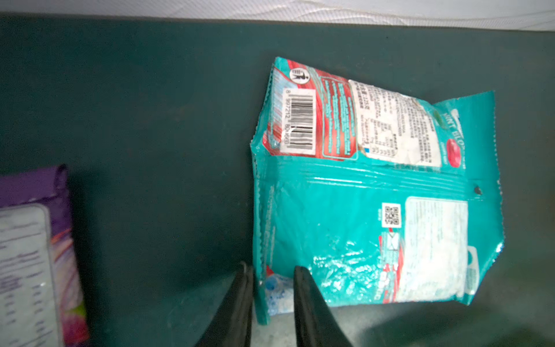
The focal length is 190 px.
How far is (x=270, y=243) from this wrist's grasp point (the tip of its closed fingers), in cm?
1.6

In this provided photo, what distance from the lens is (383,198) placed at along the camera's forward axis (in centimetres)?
10.6

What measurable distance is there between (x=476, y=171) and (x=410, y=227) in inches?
2.53

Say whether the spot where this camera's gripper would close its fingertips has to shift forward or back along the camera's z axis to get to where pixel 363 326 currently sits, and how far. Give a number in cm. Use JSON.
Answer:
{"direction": "forward", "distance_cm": 3.0}

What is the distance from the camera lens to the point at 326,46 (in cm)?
13.9

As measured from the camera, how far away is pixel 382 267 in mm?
102

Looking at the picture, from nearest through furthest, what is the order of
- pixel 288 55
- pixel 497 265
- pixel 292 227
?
pixel 292 227 → pixel 288 55 → pixel 497 265

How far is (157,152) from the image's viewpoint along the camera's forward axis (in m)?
0.107

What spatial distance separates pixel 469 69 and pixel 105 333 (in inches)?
12.13

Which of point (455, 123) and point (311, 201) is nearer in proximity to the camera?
point (311, 201)

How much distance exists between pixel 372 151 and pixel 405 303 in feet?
0.352

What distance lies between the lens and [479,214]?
0.123 metres

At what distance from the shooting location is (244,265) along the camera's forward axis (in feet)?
0.357

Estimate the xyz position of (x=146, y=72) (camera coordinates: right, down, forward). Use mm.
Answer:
(-72, -51, 110)

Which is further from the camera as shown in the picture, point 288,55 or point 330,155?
point 288,55

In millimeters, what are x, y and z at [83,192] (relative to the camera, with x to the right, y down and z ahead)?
(-96, 12, 97)

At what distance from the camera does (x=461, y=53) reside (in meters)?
0.171

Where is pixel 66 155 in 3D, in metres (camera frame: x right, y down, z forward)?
(-0.104, -0.006, 0.097)

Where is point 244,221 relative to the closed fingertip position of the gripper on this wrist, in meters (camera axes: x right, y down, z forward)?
(-0.017, -0.021, 0.019)

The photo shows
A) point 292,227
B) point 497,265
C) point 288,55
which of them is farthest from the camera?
point 497,265

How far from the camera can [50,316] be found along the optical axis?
77mm

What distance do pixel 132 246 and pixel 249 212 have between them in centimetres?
6.2

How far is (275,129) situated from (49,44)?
0.124 metres

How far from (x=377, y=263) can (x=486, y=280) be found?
131mm

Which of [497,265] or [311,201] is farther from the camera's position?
[497,265]

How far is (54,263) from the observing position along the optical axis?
0.080 metres

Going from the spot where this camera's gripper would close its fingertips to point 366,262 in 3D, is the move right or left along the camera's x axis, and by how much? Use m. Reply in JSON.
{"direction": "right", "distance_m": 0.047}
